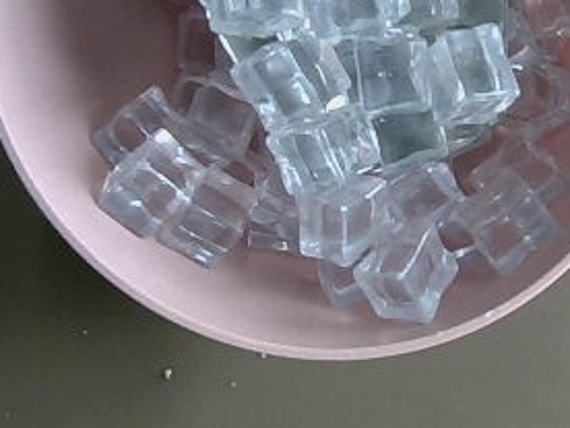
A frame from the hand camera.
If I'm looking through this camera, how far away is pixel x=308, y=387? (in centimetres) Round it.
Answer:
~38 centimetres
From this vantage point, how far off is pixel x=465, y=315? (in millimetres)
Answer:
~277 millimetres
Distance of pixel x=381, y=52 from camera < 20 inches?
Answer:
yes
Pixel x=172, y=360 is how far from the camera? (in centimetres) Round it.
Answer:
~38 centimetres
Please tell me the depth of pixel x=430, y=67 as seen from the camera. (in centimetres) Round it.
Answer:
~27 centimetres
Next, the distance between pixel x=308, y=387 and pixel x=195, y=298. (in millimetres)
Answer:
~100 millimetres
